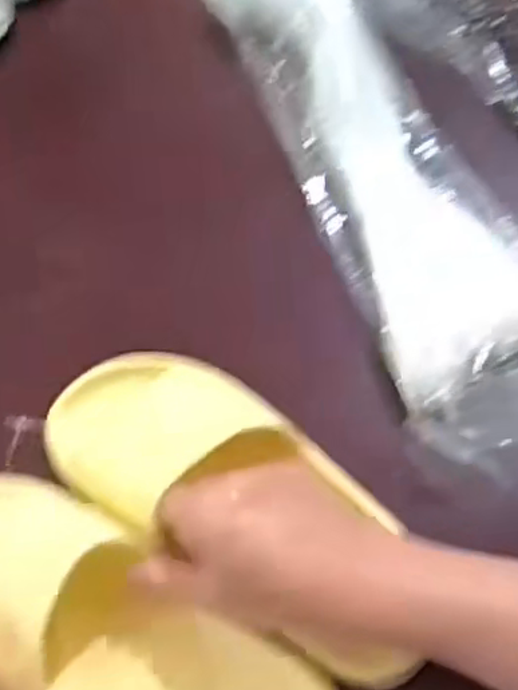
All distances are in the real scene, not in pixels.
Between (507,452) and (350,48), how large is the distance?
34.7 cm

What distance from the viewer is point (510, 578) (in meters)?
0.347

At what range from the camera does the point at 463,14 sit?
601mm

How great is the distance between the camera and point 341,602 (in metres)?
0.352

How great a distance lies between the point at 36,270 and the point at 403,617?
0.372 metres

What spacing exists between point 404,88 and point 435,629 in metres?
0.407

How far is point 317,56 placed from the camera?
2.032ft

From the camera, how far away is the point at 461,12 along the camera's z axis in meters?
0.601

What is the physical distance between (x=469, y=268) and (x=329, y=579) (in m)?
0.258

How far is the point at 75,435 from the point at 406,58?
1.237ft

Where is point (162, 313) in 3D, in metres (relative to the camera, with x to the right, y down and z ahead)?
(-0.071, -0.023, 0.610)

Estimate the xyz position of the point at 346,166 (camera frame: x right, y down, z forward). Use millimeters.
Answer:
(64, -128, 563)

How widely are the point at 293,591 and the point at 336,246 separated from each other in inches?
10.11

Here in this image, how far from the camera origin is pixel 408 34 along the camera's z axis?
0.611m

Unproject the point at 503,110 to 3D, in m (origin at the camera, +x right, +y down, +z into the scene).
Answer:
(0.186, -0.177, 0.579)

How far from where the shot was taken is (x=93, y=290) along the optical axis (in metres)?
0.597

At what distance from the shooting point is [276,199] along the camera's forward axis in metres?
0.628

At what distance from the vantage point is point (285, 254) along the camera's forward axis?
62.5 cm
